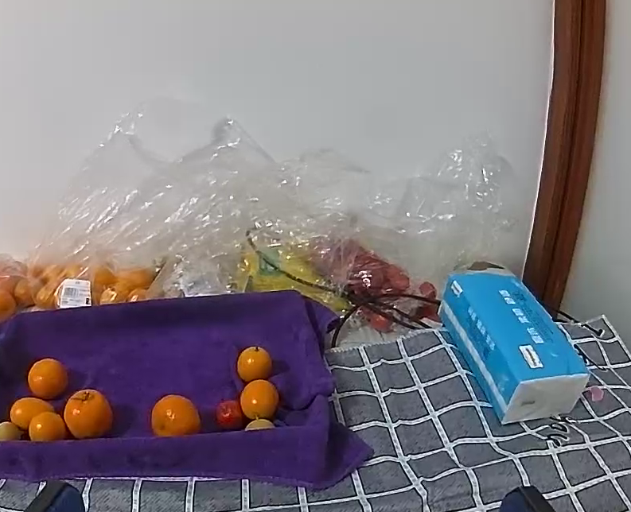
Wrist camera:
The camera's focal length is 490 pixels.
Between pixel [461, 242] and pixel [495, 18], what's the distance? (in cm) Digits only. 31.4
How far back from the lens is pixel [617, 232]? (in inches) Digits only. 22.2
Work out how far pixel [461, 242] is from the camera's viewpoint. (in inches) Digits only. 24.9
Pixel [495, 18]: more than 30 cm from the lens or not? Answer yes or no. Yes
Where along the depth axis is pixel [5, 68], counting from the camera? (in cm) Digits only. 50.6
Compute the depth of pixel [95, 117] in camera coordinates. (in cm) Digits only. 55.8
